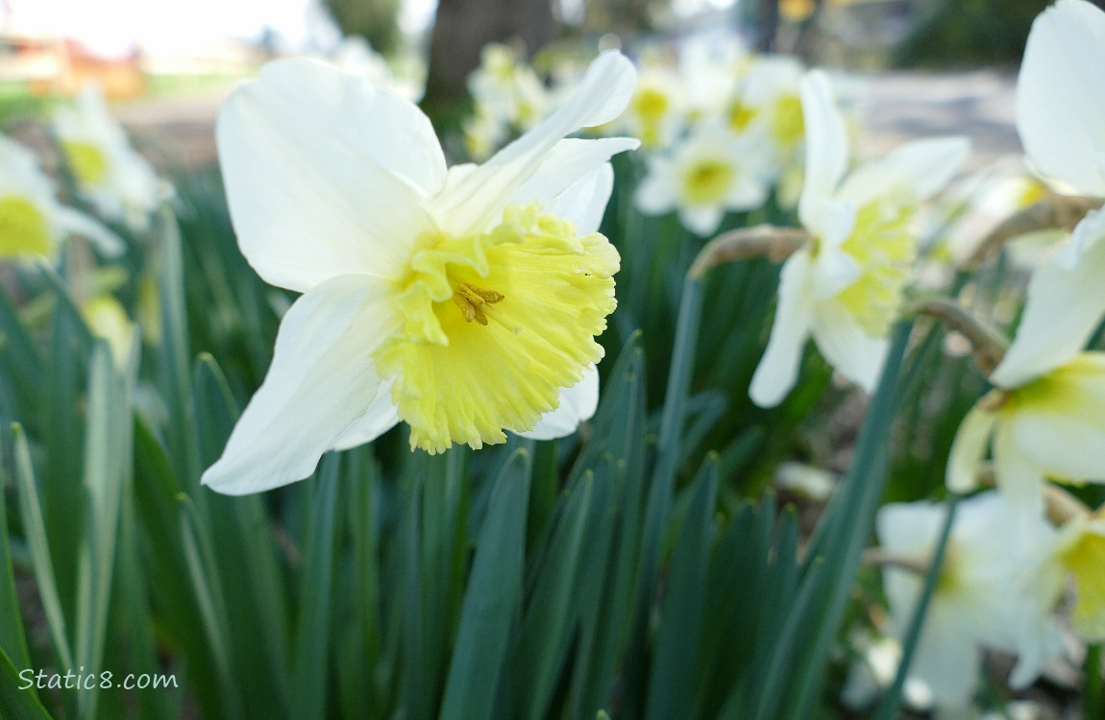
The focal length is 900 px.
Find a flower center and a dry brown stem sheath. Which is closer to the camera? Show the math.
Flower center: pixel (496, 327), depth ≈ 16.1 cm
Dry brown stem sheath: pixel (749, 247), depth ≈ 21.8 cm
Comparison: 16.1 < 21.8
Answer: flower center
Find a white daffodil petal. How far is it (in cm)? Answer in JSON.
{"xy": [325, 173], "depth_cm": 13.6}
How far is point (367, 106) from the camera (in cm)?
13.3
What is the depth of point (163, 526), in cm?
23.4
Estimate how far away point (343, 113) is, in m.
0.132
